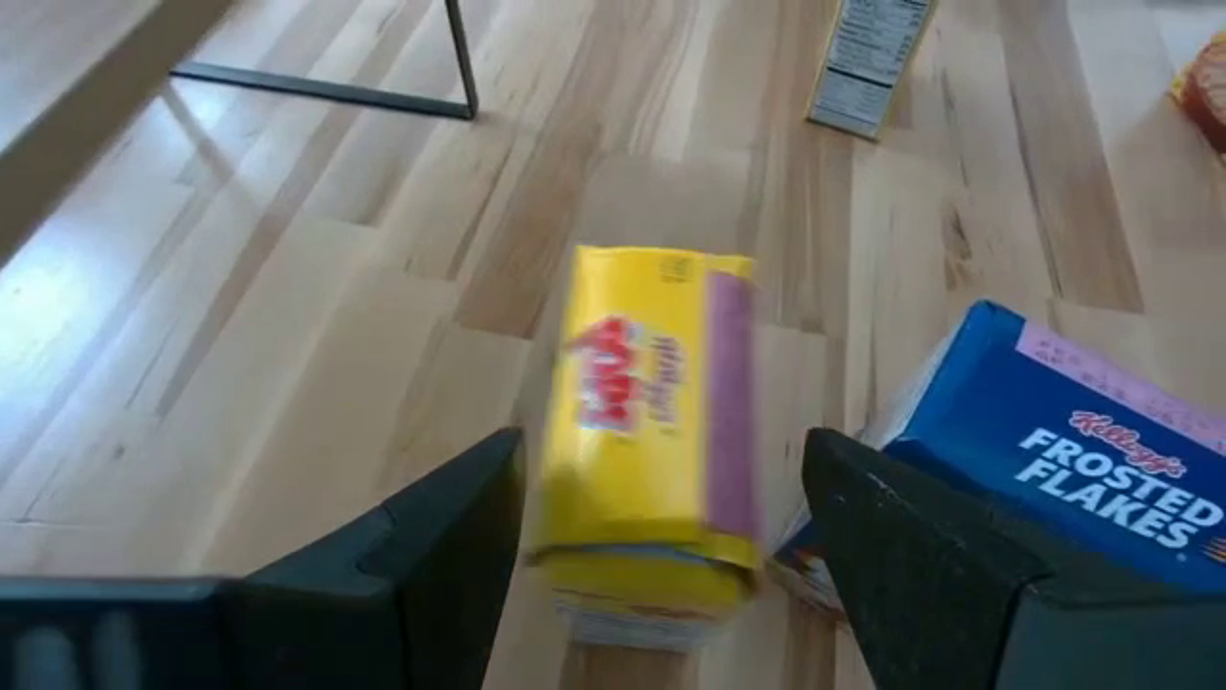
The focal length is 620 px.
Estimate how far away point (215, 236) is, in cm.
29.5
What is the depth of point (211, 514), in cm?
22.8
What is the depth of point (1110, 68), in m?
0.369
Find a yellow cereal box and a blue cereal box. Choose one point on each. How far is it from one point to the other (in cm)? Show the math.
Yellow cereal box: pixel (644, 552), depth ≈ 10.3 cm
Blue cereal box: pixel (1023, 420), depth ≈ 11.6 cm
Gap in the image plane ≈ 7.5 cm
Depth gap = 11.6 − 10.3 = 1.3 cm
Distance = √(gap in the image plane² + depth gap²) = √(7.5² + 1.3²) = 7.6 cm
